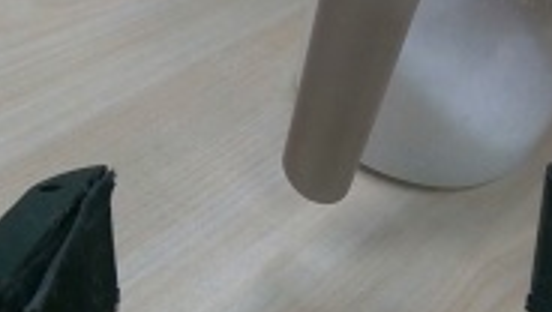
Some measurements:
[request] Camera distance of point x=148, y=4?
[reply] It's 22.9 centimeters away.
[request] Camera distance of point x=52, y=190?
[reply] It's 8.7 centimeters away.
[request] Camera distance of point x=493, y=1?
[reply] It's 13.9 centimeters away.
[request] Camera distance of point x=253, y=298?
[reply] It's 16.0 centimeters away.
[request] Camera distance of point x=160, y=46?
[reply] It's 21.6 centimeters away.
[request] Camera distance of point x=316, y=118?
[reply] It's 13.7 centimeters away.
